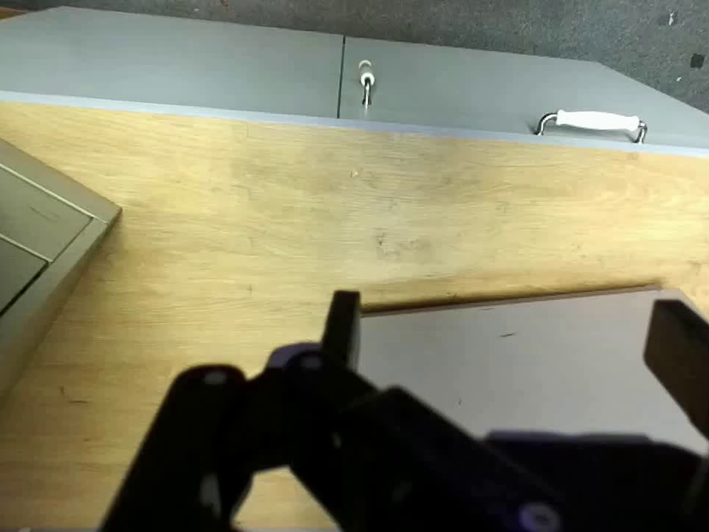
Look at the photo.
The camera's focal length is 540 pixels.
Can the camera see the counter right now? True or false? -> true
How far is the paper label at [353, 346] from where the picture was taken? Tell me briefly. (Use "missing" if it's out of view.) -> missing
